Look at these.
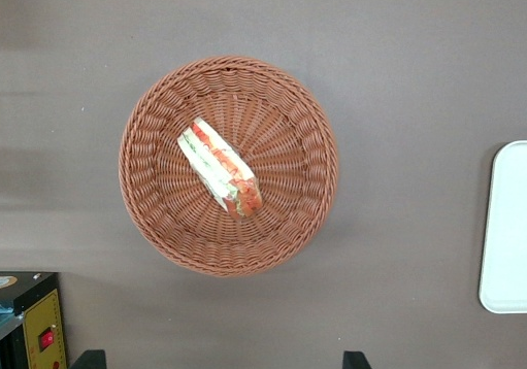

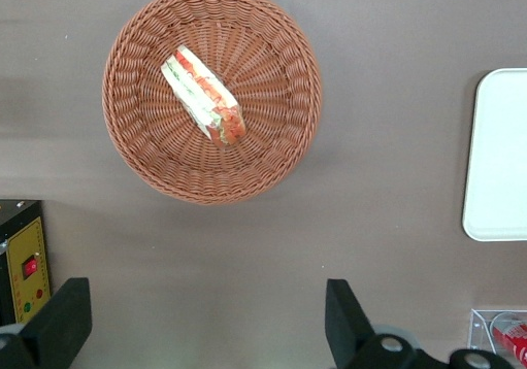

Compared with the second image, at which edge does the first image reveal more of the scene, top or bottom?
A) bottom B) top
B) top
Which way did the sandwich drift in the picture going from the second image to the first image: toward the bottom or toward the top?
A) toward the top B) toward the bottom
B) toward the bottom
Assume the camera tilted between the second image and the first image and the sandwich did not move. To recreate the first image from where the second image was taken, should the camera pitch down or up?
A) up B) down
A) up
